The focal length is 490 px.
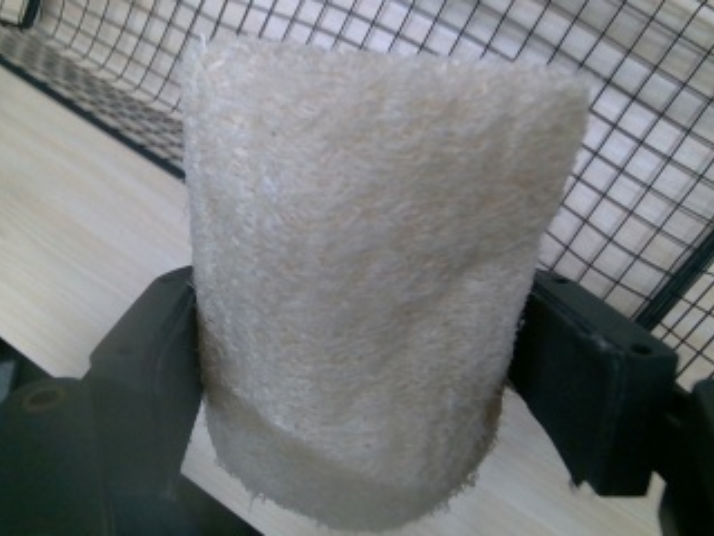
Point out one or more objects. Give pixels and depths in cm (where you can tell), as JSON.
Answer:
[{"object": "sponge", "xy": [367, 257], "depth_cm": 5.9}, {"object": "basket mesh", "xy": [643, 144]}]

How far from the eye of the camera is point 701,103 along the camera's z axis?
20.7 cm

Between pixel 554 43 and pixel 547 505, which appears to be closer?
pixel 554 43

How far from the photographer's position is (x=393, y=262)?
0.197 ft

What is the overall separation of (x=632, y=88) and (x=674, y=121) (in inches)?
0.85

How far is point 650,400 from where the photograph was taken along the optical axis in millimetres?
71

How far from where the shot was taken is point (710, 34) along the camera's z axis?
20.2 centimetres

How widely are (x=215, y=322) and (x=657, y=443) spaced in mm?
66

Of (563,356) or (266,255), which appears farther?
(563,356)

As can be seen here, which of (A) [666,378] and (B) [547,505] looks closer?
(A) [666,378]

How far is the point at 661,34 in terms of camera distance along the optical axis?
0.205 meters

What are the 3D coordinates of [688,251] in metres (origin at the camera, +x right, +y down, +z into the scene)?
(0.140, -0.007, 0.218)

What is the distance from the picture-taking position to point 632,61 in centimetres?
20.9

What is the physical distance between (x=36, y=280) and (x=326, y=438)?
306 millimetres

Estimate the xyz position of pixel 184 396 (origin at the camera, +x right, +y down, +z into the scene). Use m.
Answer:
(-0.028, 0.021, 0.077)

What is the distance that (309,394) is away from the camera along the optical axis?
0.231 ft

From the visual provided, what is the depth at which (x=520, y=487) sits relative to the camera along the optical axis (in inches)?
9.97
